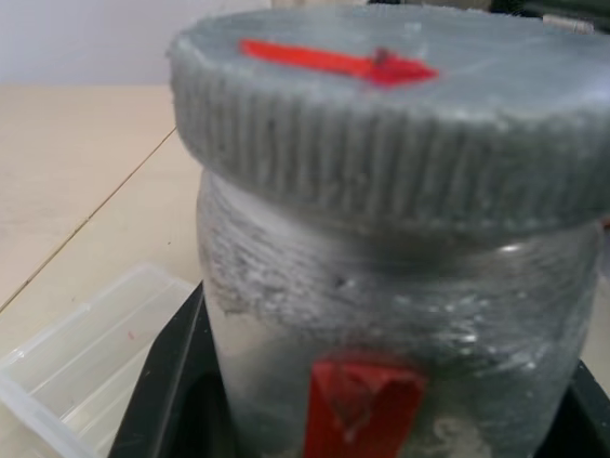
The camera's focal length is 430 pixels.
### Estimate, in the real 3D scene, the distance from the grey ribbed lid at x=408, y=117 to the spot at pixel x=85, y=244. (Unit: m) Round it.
0.32

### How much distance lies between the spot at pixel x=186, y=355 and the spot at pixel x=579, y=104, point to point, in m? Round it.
0.06

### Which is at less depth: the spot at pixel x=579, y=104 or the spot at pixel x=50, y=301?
spot at pixel x=579, y=104

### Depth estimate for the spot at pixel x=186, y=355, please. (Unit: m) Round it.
0.06

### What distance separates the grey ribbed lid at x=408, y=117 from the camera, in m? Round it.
0.05

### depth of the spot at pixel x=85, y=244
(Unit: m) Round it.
0.32

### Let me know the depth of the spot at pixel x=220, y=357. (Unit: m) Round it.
0.06

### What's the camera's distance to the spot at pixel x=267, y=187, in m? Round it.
0.06

